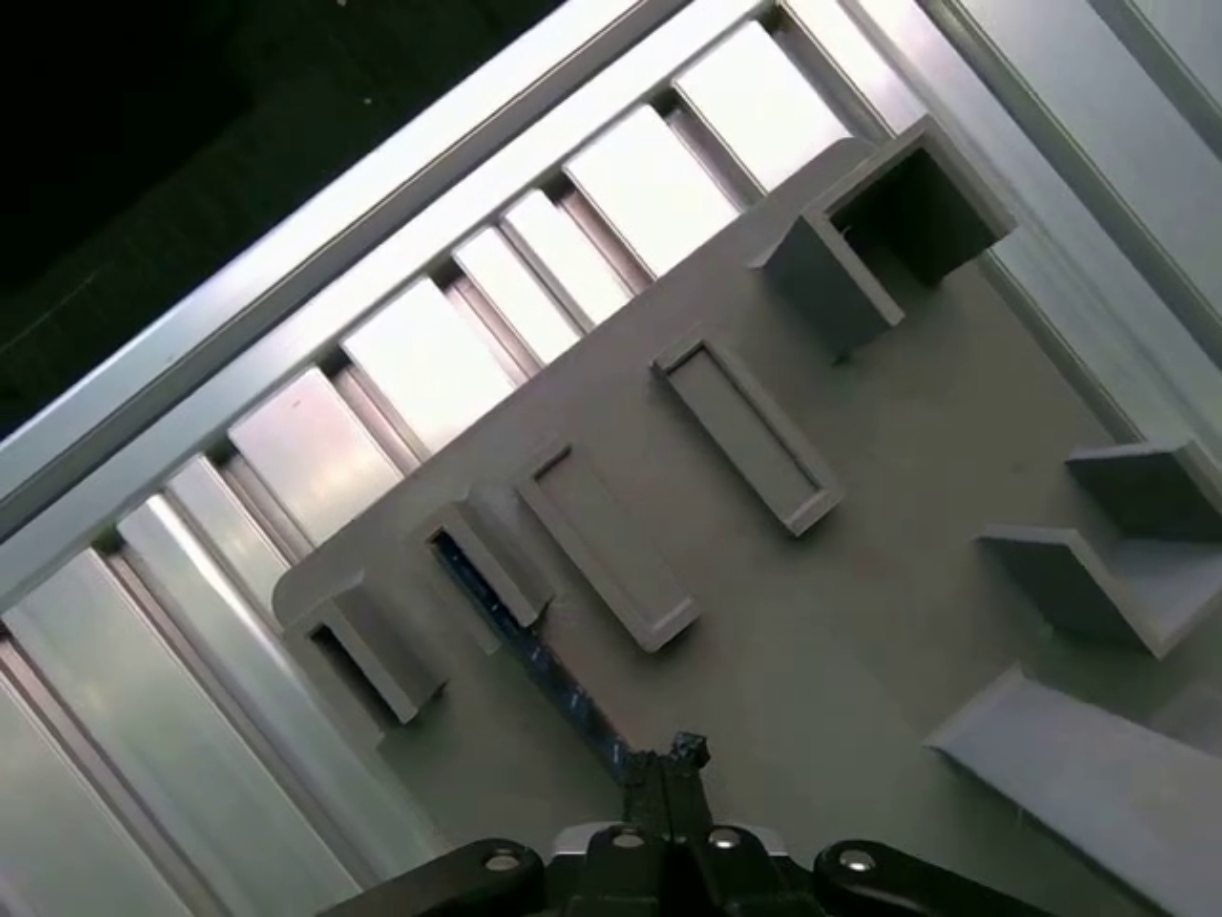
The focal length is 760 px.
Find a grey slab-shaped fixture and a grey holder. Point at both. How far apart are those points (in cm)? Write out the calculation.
Grey slab-shaped fixture: at (711, 381), depth ~ 19.6 cm
Grey holder: at (1138, 591), depth ~ 18.2 cm
Gap in the image plane ~ 11.5 cm
Depth gap = 19.6 - 18.2 = 1.4 cm
Straight-line distance = sqrt(gap in the image plane**2 + depth gap**2) = sqrt(11.5**2 + 1.4**2) = 11.6 cm
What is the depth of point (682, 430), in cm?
20.4
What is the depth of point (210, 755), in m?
0.204
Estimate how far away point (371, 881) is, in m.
0.200
